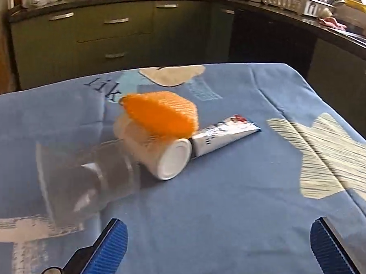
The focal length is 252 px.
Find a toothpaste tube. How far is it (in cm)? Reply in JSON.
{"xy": [202, 145], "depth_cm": 25.9}
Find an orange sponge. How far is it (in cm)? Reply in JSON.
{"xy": [159, 112], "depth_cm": 20.1}
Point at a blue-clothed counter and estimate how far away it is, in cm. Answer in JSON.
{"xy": [218, 255], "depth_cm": 19.2}
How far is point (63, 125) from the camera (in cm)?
28.7
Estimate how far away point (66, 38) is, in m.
1.111
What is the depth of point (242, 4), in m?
1.196
